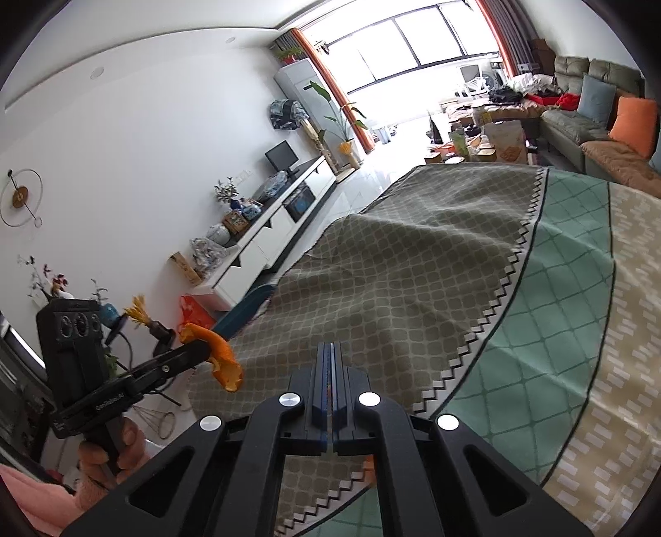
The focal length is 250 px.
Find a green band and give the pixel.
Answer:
(558, 269)

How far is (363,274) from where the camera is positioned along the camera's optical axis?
24.6 centimetres

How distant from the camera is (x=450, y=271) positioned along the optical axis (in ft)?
0.633

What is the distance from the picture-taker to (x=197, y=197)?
1814 millimetres

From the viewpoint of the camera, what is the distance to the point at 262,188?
7.516 feet

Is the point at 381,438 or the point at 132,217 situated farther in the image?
the point at 132,217

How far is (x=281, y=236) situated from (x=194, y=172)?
95.8cm

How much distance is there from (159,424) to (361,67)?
5640mm

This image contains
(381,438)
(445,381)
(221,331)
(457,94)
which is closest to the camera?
(381,438)

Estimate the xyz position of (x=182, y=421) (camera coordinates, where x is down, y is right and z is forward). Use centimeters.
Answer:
(88.0, -92.4, 126.8)

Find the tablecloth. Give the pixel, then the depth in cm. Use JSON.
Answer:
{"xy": [413, 256], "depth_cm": 22.3}

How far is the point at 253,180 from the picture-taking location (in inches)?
90.16

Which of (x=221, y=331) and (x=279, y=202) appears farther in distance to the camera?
(x=279, y=202)

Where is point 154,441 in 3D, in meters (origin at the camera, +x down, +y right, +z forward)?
(1.132, -1.238, 1.249)

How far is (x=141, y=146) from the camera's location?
4.531ft

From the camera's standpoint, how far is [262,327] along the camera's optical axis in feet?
0.851

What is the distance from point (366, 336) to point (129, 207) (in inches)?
77.05

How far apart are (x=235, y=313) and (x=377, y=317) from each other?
0.352 m

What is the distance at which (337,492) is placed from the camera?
118 mm
